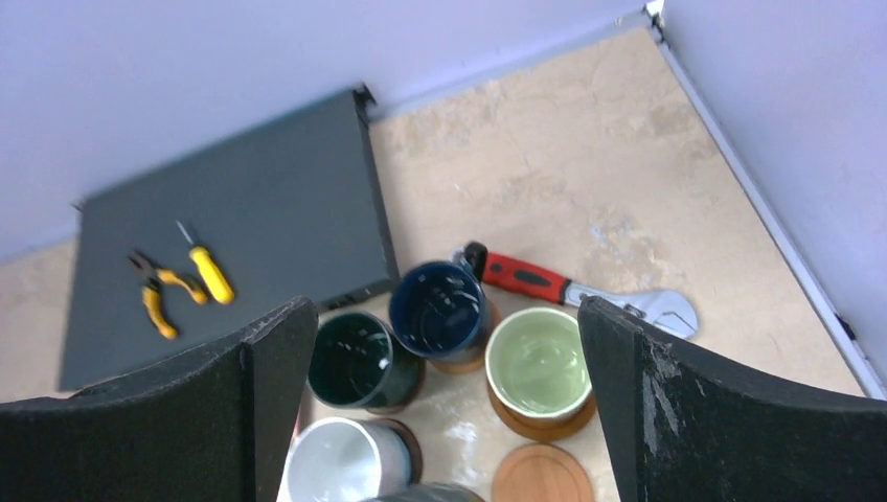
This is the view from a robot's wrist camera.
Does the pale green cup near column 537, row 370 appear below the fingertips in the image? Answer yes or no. Yes.
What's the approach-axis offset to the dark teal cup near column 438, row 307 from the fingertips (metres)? 0.178 m.
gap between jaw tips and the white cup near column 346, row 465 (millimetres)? 376 mm.
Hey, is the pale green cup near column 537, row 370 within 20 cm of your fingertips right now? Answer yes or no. No.
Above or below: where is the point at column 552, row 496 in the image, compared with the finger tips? Below.
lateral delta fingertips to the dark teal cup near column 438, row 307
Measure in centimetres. Left: 1.2 cm.
